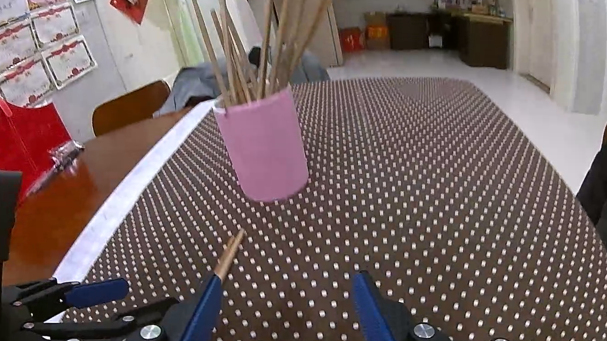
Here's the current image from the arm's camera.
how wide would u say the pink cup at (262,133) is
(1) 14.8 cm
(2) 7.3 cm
2
